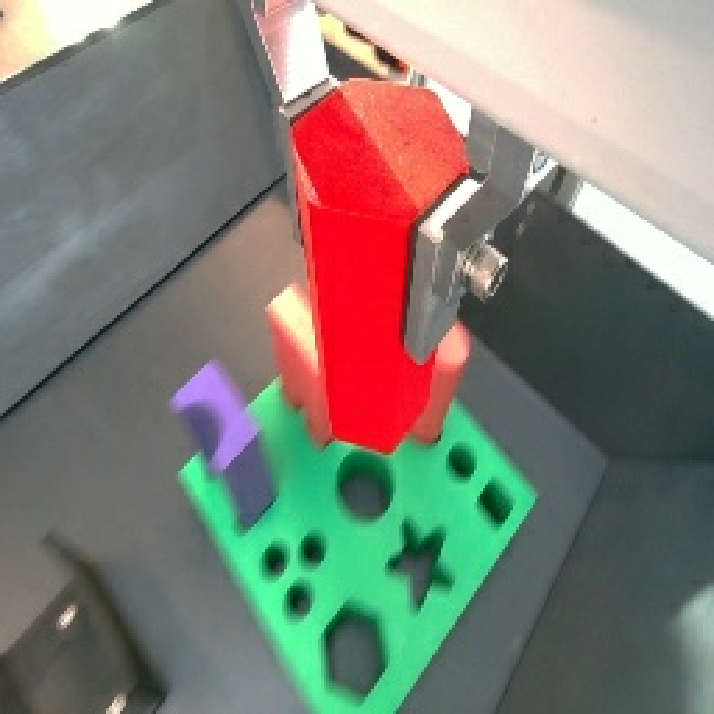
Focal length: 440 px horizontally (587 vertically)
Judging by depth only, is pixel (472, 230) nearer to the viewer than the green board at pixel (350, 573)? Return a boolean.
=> true
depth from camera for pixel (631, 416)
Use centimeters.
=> about 42.5 cm
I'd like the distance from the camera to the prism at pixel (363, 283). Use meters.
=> about 0.121 m
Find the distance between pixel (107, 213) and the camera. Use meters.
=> about 0.502 m
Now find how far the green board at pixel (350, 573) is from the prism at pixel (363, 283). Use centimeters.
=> about 28.1 cm
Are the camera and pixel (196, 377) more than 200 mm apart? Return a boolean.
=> true
